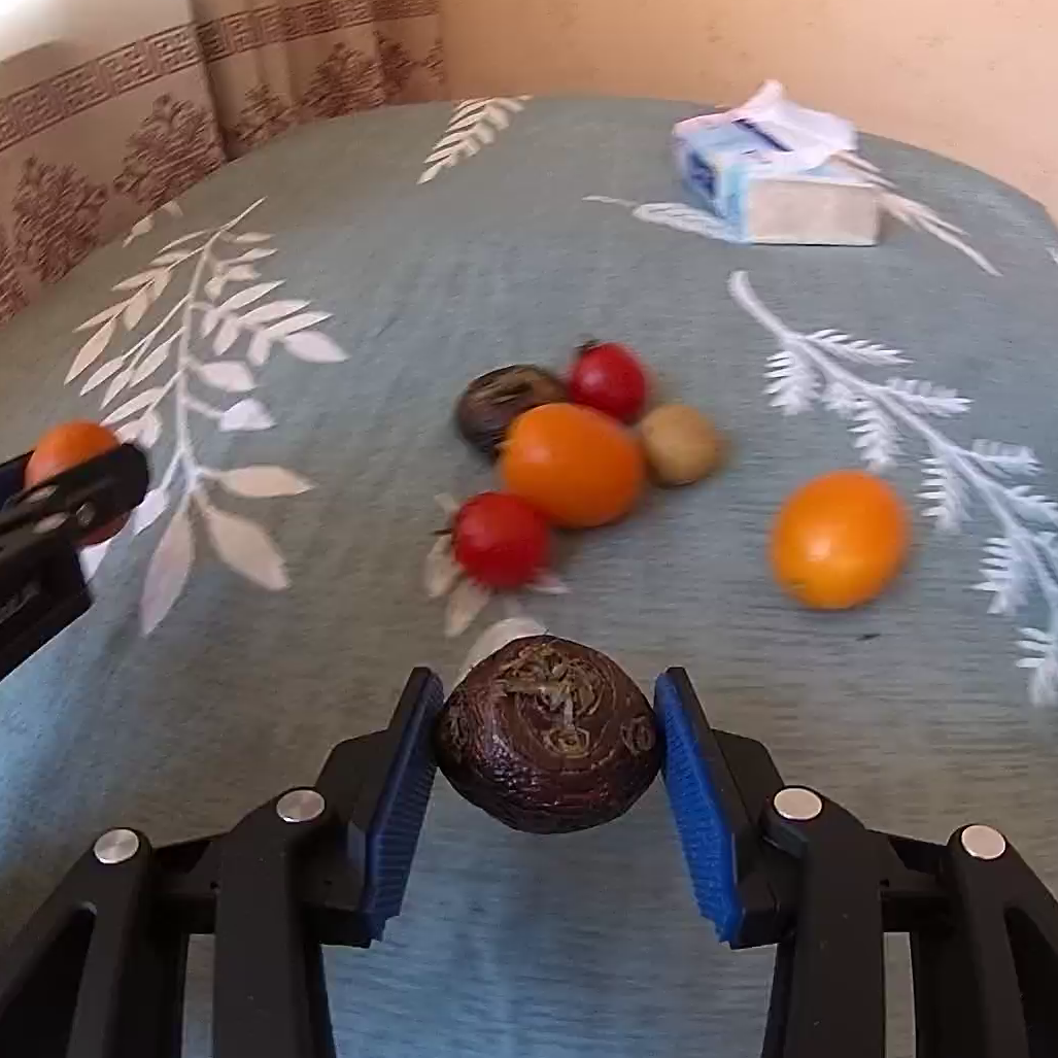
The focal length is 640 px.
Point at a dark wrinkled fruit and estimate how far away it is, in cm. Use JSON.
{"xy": [547, 734], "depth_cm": 10.2}
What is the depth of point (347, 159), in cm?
45.4
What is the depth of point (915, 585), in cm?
17.3
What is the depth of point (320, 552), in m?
0.19
